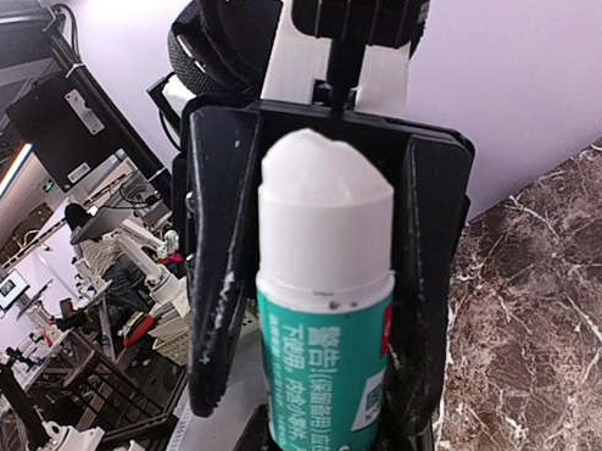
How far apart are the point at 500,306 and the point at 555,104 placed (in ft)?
1.162

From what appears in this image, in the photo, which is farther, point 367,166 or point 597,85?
point 597,85

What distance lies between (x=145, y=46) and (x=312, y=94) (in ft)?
2.012

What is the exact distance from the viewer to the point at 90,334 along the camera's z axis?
3.324 meters

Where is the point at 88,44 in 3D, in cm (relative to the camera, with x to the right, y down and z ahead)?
(-38.7, -32.0, 63.7)

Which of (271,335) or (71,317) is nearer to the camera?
(271,335)

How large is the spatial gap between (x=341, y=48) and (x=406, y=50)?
2.6cm

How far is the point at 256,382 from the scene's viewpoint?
66.9cm

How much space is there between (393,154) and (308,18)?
0.047 m

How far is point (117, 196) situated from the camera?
92.8 centimetres

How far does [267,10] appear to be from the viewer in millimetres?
183

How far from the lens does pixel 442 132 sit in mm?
137

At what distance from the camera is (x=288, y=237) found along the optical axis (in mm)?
61

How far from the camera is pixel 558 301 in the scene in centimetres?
38.3

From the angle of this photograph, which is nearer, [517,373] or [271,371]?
[271,371]

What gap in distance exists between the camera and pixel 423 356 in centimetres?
7.2

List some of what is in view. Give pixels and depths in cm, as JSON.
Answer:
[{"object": "glue stick", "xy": [327, 343], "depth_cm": 6.2}]

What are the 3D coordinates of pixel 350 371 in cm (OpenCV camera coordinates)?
(0.8, 2.3, 6.4)
